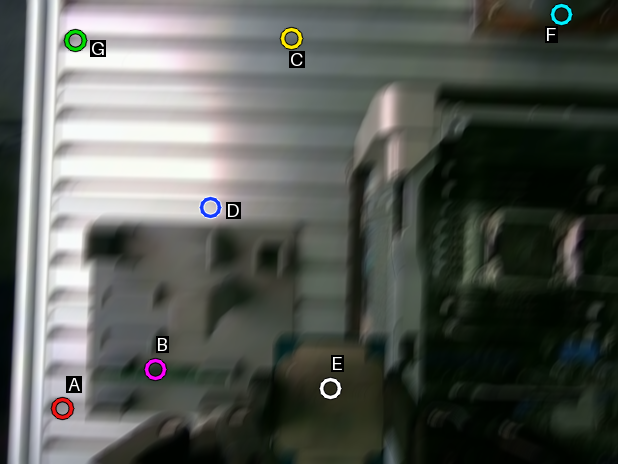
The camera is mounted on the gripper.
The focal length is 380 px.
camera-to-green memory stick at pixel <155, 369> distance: 0.394 meters
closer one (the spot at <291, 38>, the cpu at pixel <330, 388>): The cpu at pixel <330, 388>
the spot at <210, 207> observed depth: 0.415 meters
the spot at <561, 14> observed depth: 0.391 meters
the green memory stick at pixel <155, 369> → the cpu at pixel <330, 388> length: 0.306 meters
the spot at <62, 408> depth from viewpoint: 0.411 meters
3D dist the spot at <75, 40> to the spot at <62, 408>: 0.406 meters
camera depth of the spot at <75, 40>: 0.423 meters
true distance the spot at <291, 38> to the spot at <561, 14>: 0.282 meters
